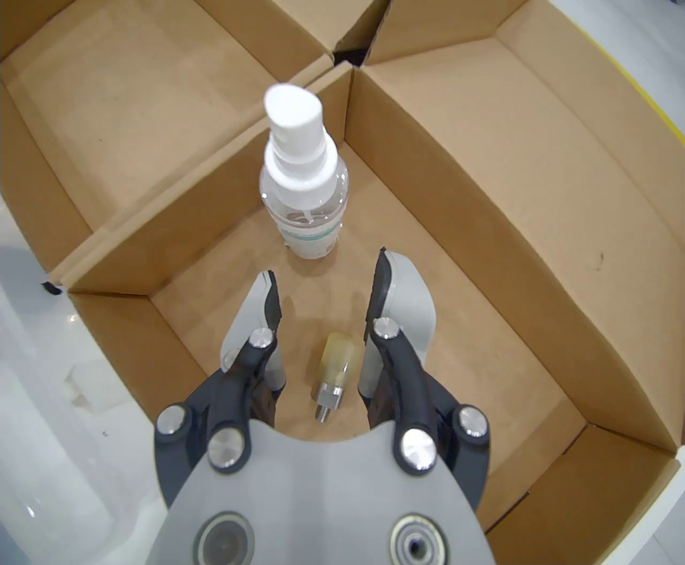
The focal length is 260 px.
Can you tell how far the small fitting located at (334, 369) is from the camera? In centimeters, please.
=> Roughly 17.4 cm
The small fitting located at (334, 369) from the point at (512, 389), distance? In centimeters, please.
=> Roughly 14.3 cm
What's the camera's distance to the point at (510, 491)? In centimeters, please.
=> Roughly 18.1 cm
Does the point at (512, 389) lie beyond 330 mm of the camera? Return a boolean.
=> False
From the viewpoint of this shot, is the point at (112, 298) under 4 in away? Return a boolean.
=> False
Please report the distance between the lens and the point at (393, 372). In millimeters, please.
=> Roughly 76 mm
